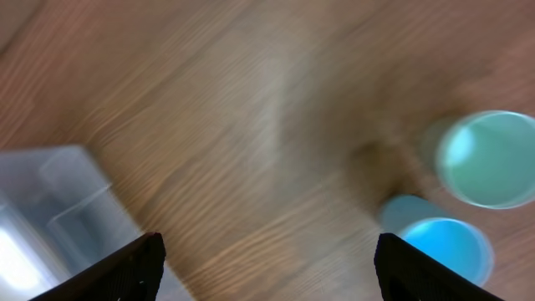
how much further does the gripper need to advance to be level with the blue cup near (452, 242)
The blue cup near (452, 242) is 4.8 in ahead.
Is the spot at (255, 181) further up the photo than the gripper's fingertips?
Yes.
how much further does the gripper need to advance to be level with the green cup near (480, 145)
The green cup near (480, 145) is 7.0 in ahead.
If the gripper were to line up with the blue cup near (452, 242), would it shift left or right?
Pretty sure it's right.
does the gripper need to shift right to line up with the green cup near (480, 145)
yes
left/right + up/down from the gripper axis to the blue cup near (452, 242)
It's 6.9 in right and 4.4 in down.
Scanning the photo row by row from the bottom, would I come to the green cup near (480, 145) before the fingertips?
No.
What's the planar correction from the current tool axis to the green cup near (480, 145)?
Go 8.5 in right and 1.5 in down.
